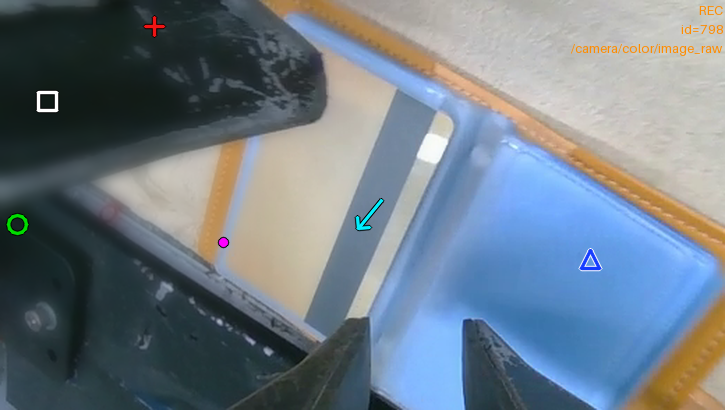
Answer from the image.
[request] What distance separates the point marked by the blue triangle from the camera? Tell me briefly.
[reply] Depth: 0.144 m.
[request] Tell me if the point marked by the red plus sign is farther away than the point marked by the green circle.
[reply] nope
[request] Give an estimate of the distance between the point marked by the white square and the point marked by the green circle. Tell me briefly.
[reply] Straight line: 0.211 m.
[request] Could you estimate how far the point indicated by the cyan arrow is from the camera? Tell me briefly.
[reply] 0.183 m from the camera.
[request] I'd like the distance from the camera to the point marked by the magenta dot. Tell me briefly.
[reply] 0.218 m, roughly.
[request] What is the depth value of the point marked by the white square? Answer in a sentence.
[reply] I'd say 0.090 m.
